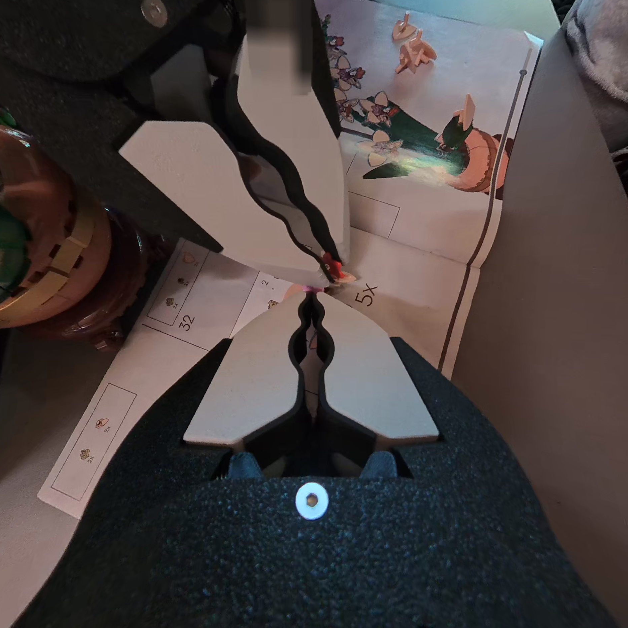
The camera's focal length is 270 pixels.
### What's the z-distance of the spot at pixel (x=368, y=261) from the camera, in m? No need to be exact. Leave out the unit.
0.16

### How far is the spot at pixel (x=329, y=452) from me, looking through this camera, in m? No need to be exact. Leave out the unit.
0.14

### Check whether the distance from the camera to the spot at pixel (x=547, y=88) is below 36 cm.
yes

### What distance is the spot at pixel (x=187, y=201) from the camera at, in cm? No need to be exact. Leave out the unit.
9

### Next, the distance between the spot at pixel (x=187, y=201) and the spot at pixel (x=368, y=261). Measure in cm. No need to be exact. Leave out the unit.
10

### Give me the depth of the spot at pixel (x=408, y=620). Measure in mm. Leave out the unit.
37

